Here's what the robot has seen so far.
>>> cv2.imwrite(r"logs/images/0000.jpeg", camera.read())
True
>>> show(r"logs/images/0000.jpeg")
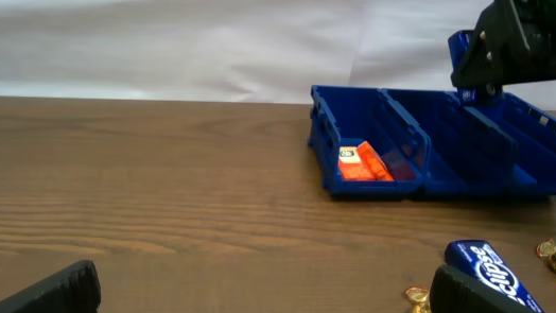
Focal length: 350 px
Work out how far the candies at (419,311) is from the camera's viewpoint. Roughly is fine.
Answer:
I'd estimate 27 centimeters.
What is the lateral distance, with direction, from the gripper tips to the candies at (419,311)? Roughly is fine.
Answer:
That's 12 centimeters to the right.
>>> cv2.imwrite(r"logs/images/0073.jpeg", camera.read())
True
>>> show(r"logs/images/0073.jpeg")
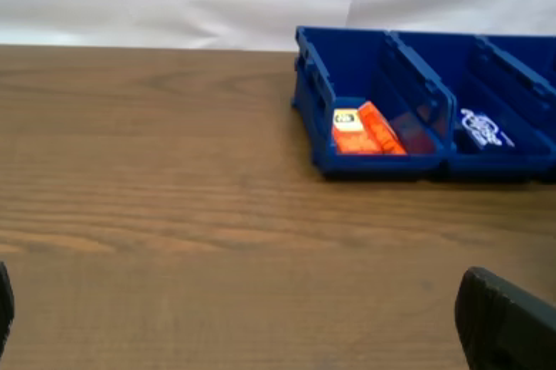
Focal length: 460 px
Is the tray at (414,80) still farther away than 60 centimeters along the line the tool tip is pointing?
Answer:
No.
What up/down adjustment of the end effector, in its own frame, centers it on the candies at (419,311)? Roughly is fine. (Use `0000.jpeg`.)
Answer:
Just 16 centimeters down.
